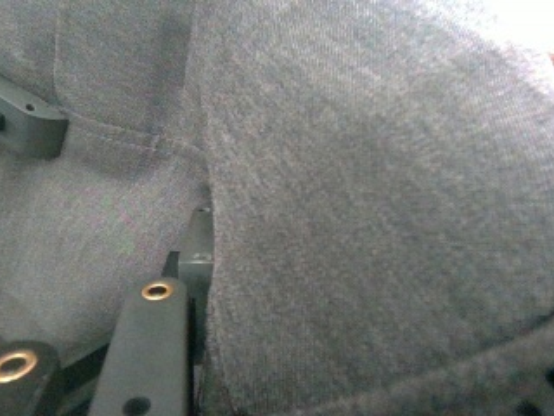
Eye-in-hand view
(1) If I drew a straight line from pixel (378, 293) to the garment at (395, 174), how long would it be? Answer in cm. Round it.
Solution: 2 centimeters
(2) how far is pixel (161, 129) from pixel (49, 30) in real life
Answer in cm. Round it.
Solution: 4 centimeters
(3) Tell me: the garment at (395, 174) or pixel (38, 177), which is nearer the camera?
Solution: The garment at (395, 174)
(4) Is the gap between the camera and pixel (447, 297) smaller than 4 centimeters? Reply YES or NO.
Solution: NO
